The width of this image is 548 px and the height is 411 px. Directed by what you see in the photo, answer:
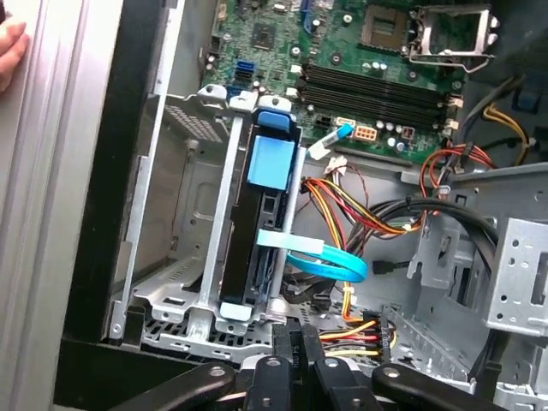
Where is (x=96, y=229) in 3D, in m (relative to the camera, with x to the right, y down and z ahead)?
(-0.087, 0.009, 0.165)

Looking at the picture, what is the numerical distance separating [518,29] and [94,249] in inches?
13.55

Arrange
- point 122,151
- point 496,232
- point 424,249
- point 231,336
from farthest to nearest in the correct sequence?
point 424,249
point 496,232
point 231,336
point 122,151

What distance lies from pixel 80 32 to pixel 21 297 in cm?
27.3

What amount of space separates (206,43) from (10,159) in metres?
0.229

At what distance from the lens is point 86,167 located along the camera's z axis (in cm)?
33.8

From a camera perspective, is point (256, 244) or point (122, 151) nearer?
point (122, 151)

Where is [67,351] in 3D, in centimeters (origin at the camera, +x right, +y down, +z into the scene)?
(-10.2, 7.0, 16.6)

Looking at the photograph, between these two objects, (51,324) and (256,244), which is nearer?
(256,244)

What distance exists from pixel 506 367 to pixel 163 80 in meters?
0.251

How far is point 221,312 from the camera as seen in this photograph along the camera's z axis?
177mm

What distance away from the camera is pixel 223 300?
187 millimetres

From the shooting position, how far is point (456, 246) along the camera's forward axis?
0.283 meters

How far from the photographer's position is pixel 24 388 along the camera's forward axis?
13.46 inches

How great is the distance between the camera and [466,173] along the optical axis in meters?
0.288

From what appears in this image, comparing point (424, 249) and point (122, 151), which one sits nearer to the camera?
point (122, 151)

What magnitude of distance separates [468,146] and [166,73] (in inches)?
9.80

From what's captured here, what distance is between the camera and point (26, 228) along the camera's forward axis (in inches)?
13.33

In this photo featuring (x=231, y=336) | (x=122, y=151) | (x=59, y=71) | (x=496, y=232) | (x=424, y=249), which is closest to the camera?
(x=122, y=151)

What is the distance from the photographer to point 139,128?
167 millimetres

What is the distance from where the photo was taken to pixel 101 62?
1.102ft

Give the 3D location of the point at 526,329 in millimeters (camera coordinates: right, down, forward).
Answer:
(136, 64, 180)

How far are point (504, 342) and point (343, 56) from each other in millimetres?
264
